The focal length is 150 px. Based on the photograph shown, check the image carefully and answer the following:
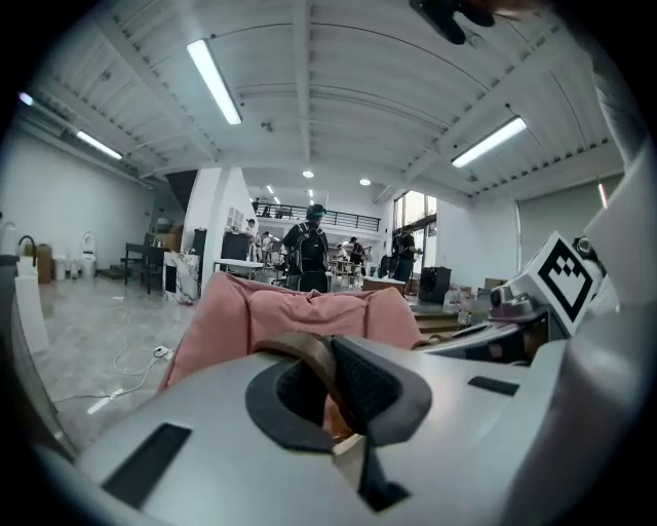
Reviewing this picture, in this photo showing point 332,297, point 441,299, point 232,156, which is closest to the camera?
point 332,297

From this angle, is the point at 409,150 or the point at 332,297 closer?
the point at 332,297

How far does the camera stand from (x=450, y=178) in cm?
237.0

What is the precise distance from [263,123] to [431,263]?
5.040 meters

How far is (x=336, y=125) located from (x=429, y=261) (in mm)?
4332

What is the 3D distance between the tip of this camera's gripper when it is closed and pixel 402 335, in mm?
385

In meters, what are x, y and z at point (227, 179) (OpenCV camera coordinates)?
(-1.858, -1.522, 2.338)

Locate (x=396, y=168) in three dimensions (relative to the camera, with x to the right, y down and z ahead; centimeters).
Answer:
(128.2, -177.0, 253.9)

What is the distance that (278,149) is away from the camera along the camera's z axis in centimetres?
234.3

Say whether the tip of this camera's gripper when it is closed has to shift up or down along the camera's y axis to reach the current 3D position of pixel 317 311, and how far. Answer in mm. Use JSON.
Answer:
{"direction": "down", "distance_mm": 88}

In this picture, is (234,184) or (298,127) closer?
(298,127)

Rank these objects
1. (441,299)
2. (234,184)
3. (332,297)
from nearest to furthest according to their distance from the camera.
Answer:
(332,297) < (234,184) < (441,299)

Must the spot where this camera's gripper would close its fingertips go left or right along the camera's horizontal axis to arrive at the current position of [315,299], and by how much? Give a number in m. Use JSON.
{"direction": "left", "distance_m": 0.049}

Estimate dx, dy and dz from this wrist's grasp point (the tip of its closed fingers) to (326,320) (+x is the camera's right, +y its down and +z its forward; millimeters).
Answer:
(-14, 110, 313)

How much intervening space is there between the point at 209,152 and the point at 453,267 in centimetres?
581.9

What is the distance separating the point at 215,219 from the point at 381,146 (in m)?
3.017

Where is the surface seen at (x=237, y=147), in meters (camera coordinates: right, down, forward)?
(-1.683, -2.122, 2.222)

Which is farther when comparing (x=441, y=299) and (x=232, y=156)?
(x=441, y=299)

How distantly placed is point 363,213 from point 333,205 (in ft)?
3.011

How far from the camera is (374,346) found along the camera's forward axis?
84 mm

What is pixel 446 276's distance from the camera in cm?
310.1

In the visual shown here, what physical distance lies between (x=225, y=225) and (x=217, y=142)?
1582 mm

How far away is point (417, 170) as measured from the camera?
2.205 metres

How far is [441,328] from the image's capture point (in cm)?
209.3

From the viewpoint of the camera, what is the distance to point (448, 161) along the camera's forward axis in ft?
6.318

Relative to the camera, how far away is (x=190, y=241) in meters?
2.432

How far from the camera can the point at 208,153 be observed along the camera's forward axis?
81.36 inches
